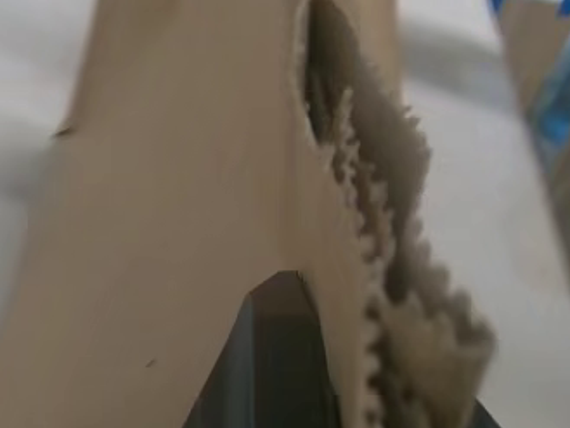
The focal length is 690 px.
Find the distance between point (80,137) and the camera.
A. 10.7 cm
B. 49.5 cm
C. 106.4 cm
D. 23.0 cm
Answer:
D. 23.0 cm
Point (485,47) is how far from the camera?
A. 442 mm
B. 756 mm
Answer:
A. 442 mm
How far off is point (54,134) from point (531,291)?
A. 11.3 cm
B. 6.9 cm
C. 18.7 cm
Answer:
C. 18.7 cm
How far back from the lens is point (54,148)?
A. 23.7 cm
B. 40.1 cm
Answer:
A. 23.7 cm
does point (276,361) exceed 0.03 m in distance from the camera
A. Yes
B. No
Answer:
A. Yes
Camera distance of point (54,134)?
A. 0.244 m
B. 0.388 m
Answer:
A. 0.244 m
